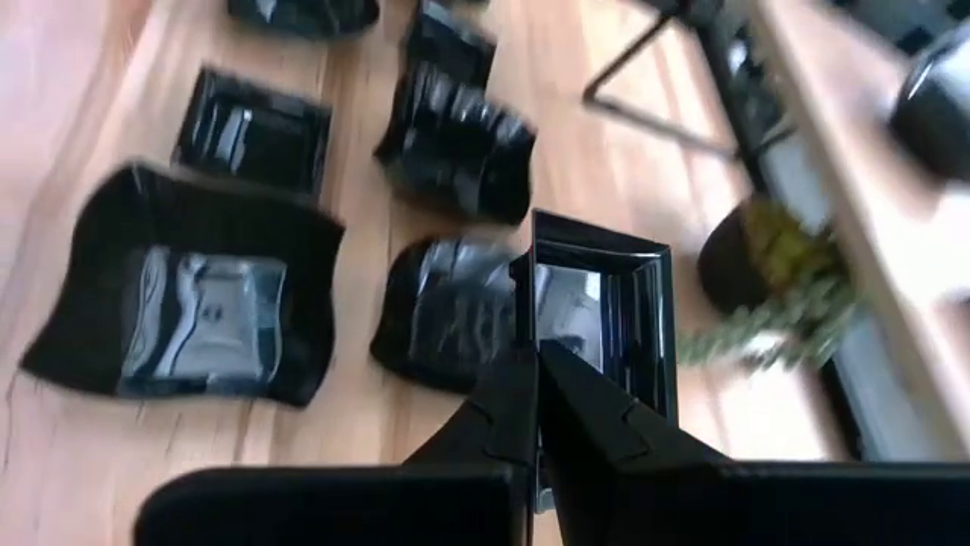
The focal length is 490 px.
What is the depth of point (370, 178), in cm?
27.3
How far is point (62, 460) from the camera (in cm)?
16.3
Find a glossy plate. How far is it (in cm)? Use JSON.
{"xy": [193, 316], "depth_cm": 19.5}
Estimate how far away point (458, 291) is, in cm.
24.1
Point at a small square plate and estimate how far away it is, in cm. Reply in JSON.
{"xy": [253, 134], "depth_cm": 24.1}
